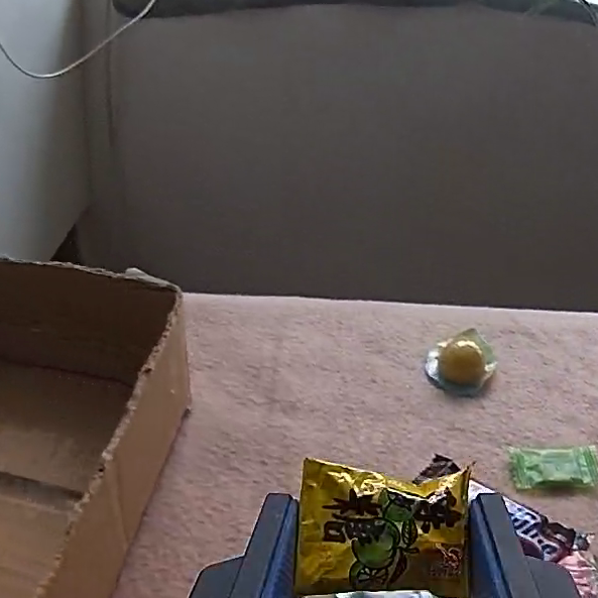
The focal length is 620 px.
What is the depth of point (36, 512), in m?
0.229
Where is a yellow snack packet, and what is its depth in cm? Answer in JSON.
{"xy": [380, 533], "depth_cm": 11.5}
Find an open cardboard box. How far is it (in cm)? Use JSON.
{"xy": [133, 447], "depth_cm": 21.4}
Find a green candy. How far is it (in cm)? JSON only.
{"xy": [554, 469], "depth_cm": 29.1}
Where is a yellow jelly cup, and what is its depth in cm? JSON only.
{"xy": [461, 360], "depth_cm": 33.7}
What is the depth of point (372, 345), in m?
0.358
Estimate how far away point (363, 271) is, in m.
0.864
